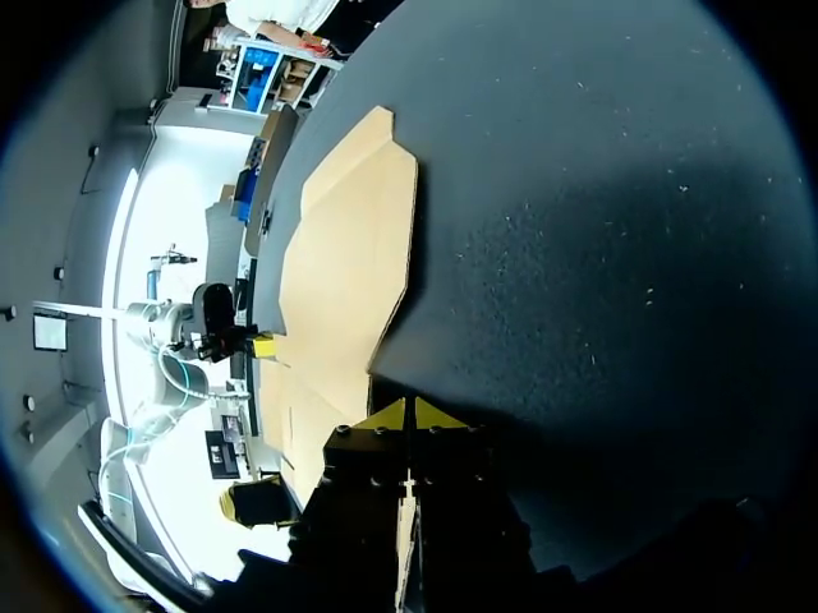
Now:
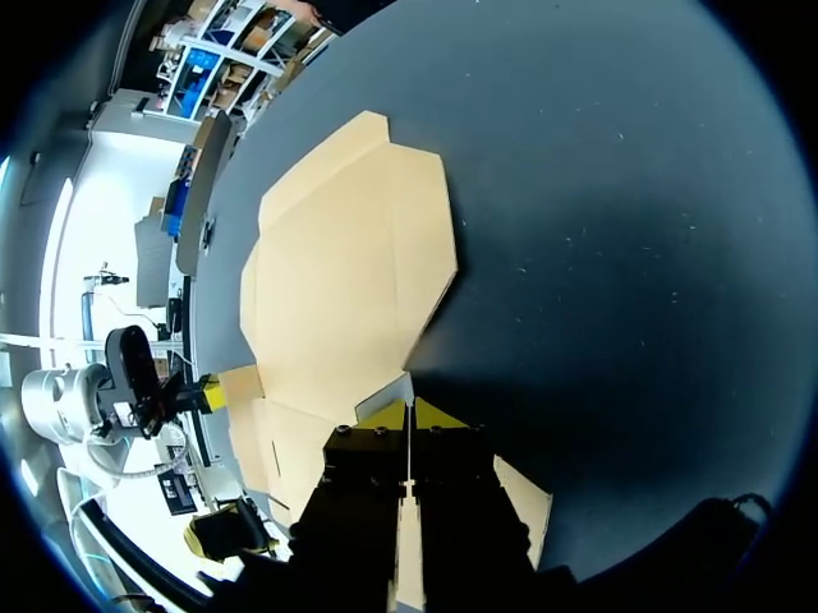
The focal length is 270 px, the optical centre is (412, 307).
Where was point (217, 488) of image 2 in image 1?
[263, 459]
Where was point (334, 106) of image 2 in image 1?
[359, 102]
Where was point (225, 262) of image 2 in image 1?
[275, 246]
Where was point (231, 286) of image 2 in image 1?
[278, 269]
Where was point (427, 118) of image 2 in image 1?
[421, 109]
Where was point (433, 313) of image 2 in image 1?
[400, 311]
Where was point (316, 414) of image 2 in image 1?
[320, 392]
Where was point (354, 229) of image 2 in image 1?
[356, 223]
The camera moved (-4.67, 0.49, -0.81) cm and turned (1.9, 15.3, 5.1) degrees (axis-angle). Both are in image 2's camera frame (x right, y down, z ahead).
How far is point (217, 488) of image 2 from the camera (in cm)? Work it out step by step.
Same point in image 1: (263, 459)
Lens distortion: too large to triangulate
Depth: about 200.1 cm
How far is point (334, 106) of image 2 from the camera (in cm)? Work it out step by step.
Same point in image 1: (359, 102)
Lens distortion: too large to triangulate
Depth: about 19.4 cm
